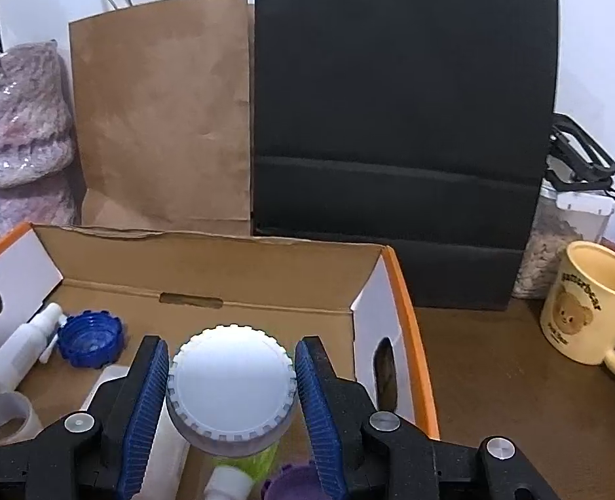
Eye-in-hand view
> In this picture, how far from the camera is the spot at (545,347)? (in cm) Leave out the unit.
31.7
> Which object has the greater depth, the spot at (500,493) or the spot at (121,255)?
spot at (121,255)
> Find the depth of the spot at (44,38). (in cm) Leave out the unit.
35.5
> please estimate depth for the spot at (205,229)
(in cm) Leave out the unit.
37.6
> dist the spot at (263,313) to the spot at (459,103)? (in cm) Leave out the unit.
23.5
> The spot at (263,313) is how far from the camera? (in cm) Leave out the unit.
33.7
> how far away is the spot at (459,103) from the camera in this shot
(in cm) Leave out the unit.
28.4
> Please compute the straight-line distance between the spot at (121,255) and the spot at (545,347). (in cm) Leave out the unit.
39.5
